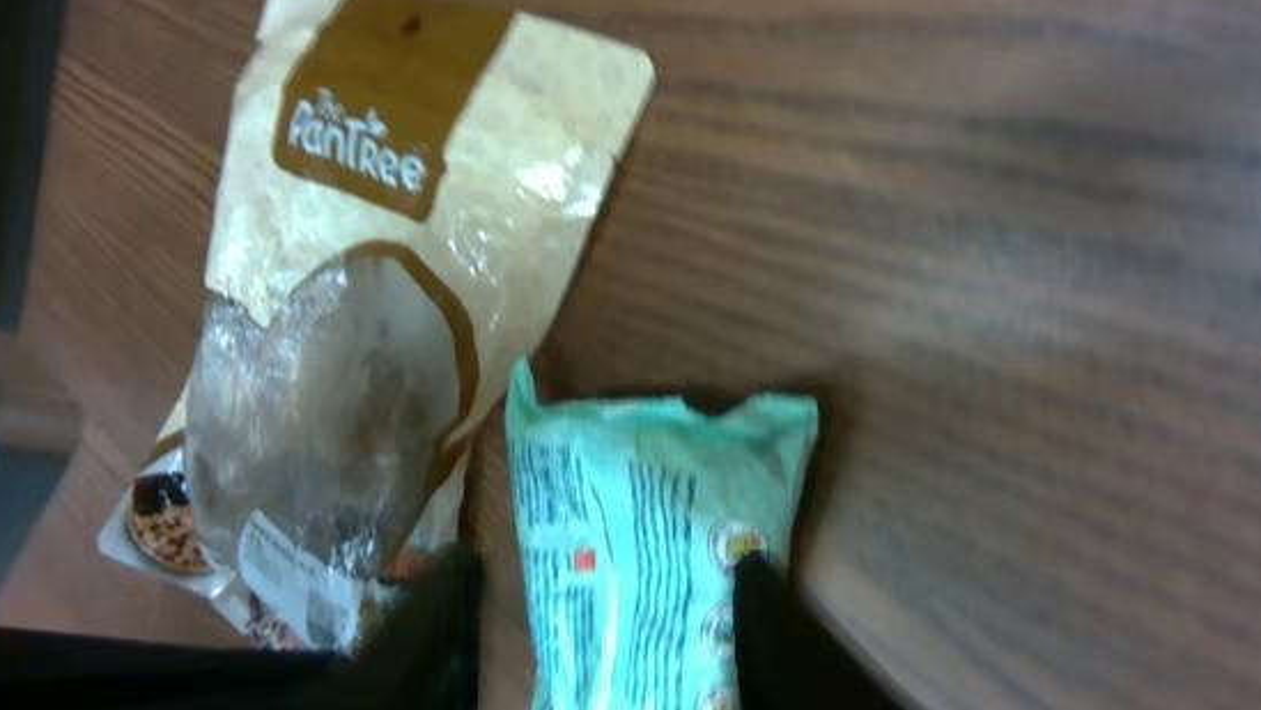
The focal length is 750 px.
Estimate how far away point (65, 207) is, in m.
0.369
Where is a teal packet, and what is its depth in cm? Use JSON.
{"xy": [658, 488], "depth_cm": 16.1}
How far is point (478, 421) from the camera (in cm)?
21.8
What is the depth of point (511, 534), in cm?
22.4
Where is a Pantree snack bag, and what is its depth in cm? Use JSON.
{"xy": [432, 116], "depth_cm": 20.1}
